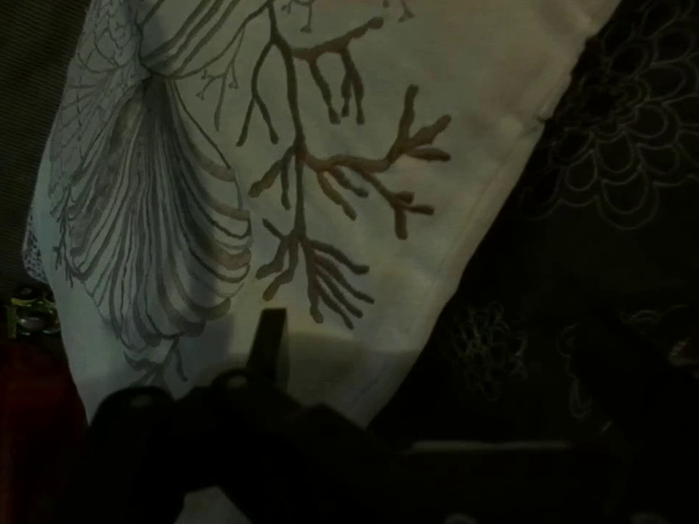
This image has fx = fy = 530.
<question>Which has the lower depth value, the point at (557, 148) or the point at (158, 94)?
1. the point at (158, 94)
2. the point at (557, 148)</question>
<answer>2</answer>
<question>Which has the lower depth value, the point at (42, 27) or the point at (103, 80)?
1. the point at (42, 27)
2. the point at (103, 80)</question>
<answer>2</answer>
<question>Which has the lower depth value, the point at (665, 110) or the point at (269, 402)?
1. the point at (269, 402)
2. the point at (665, 110)</question>
<answer>1</answer>
<question>For the log: distance between the point at (665, 110) and the point at (269, 402)?
1. 4.8 centimeters
2. 9.3 centimeters
3. 17.9 centimeters</question>
<answer>3</answer>
